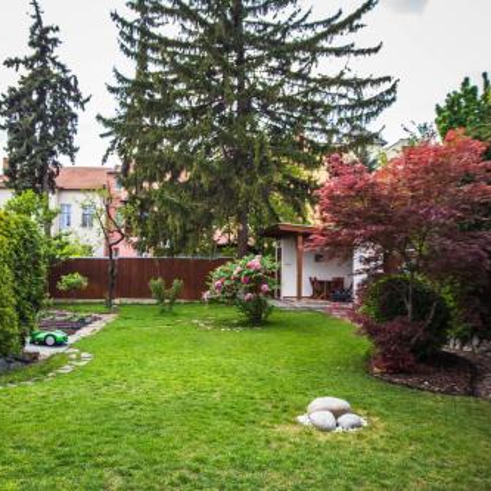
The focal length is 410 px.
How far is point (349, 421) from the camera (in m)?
3.66
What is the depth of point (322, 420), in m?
3.64
